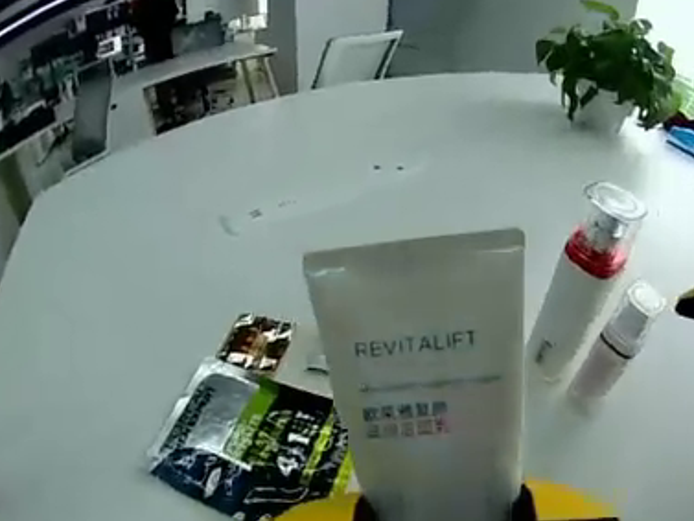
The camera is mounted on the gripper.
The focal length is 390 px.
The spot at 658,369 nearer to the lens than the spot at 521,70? Yes.
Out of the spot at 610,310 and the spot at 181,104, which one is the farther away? Farther: the spot at 181,104
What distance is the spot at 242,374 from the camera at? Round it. Around 31 cm.
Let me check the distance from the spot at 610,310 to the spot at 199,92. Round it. ~357 cm
